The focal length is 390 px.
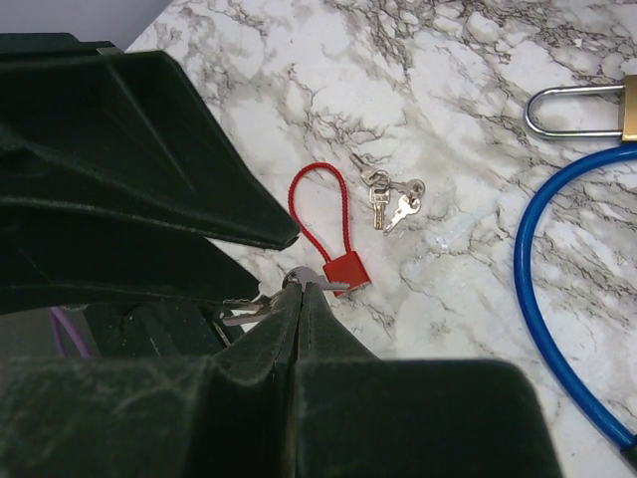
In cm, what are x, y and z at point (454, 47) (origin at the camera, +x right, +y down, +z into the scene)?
(13.0, -18.9, 37.8)

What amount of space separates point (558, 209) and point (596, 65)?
0.434ft

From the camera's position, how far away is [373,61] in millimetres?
406

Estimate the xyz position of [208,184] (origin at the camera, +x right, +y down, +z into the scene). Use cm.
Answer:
(-3.8, -1.9, 13.0)

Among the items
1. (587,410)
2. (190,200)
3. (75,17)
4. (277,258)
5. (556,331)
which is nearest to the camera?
(190,200)

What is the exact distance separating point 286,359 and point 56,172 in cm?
7.7

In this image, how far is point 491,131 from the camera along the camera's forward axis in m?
0.344

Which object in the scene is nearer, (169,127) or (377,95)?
(169,127)

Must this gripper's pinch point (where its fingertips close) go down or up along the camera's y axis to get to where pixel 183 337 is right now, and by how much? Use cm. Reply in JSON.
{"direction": "down", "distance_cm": 7.9}

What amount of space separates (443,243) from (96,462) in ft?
1.080

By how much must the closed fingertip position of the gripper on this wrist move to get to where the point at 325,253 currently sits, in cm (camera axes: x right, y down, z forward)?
(1.0, -0.8, 21.1)

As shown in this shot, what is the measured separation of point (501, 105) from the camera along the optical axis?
347mm

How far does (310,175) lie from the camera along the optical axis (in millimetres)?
398

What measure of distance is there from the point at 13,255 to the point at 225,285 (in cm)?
7.1

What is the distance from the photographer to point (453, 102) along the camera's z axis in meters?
0.364

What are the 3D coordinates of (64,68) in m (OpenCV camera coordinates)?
(-0.074, -0.049, 0.110)

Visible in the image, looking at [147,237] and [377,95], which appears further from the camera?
[377,95]

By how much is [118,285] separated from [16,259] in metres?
0.032

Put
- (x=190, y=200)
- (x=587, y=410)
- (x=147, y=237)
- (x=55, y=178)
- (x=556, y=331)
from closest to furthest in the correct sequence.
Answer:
(x=55, y=178), (x=190, y=200), (x=147, y=237), (x=587, y=410), (x=556, y=331)

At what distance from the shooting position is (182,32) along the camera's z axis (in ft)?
1.723

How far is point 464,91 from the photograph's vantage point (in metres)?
0.363

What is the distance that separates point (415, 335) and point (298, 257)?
131mm

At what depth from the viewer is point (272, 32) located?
467mm

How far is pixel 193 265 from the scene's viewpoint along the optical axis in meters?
0.155

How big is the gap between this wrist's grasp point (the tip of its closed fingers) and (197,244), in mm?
51

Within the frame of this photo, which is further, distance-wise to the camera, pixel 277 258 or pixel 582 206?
pixel 277 258

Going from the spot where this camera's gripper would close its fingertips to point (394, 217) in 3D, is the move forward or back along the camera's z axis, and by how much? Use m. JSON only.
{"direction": "forward", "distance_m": 0.206}
